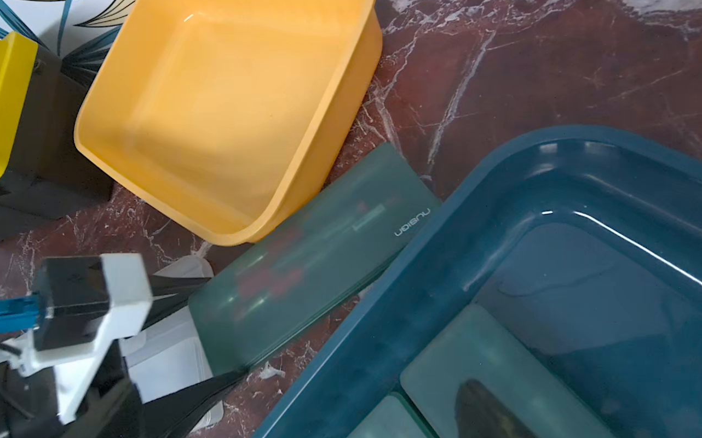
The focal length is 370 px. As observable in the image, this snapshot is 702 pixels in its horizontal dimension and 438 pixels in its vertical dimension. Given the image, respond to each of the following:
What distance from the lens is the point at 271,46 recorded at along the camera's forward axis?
39.7 centimetres

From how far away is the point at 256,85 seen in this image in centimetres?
39.4

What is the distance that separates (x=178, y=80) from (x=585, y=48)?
433 mm

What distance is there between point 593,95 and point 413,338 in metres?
0.198

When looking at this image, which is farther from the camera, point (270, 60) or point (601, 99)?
point (270, 60)

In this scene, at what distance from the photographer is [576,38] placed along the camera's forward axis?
288 millimetres

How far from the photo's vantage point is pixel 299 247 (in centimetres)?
27.3

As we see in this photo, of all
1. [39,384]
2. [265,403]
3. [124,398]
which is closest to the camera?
[124,398]

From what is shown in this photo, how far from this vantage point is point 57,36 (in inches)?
18.97

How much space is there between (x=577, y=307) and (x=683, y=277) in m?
0.051

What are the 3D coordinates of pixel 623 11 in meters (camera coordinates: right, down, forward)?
(0.187, -0.137, 0.281)

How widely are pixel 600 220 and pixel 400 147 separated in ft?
0.460

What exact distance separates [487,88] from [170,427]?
0.314 meters

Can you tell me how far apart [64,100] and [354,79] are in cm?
37.7

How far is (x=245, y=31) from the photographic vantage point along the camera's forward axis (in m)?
0.421

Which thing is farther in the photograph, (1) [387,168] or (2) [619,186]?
(1) [387,168]

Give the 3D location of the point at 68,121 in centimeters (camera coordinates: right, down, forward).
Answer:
(-35.5, -11.4, 40.8)

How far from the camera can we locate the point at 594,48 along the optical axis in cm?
28.1

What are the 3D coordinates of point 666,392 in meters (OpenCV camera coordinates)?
(0.157, 0.081, 0.223)

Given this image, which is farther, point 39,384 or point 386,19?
point 386,19

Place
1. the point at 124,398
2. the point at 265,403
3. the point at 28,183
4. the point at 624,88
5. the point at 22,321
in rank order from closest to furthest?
1. the point at 124,398
2. the point at 22,321
3. the point at 624,88
4. the point at 265,403
5. the point at 28,183

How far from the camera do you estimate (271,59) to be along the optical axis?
39.3 cm

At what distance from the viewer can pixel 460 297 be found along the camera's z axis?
0.884ft
